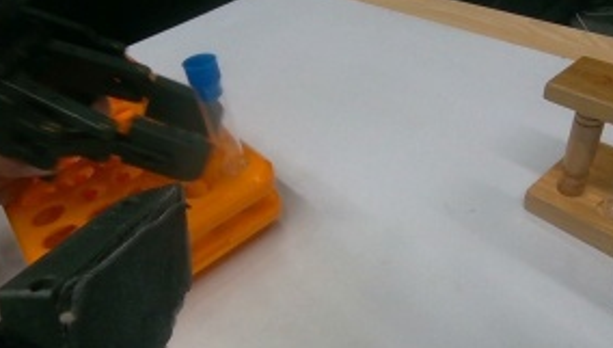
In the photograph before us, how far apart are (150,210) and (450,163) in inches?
10.27

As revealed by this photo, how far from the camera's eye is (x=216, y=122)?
24.6cm

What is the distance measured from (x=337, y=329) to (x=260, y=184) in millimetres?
86

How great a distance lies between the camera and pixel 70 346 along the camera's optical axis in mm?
61

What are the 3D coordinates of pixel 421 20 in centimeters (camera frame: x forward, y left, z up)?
(48.3, -12.2, 16.1)

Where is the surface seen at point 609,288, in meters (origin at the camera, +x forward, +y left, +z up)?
(0.216, -0.150, -0.057)

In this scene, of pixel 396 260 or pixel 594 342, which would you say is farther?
pixel 396 260

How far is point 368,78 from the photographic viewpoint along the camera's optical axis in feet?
1.35

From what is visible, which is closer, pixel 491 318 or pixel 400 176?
pixel 491 318

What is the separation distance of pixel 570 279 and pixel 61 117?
0.818 ft

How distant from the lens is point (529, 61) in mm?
386

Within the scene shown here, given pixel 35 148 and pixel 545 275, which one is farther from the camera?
pixel 545 275

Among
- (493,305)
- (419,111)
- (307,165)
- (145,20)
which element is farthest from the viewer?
(145,20)

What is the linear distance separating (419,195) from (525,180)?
0.220 ft

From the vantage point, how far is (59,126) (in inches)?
8.14

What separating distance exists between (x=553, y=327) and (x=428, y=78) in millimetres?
240

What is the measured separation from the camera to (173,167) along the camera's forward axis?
23.4 cm

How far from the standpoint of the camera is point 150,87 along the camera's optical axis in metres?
0.26

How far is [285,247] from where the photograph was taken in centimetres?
28.1

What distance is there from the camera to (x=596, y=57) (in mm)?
410

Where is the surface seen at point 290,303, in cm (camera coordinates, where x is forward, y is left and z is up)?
(25.0, 0.8, -6.8)

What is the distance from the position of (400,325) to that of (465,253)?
0.185ft

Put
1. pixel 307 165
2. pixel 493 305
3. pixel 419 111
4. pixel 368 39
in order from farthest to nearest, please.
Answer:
pixel 368 39 > pixel 419 111 > pixel 307 165 > pixel 493 305
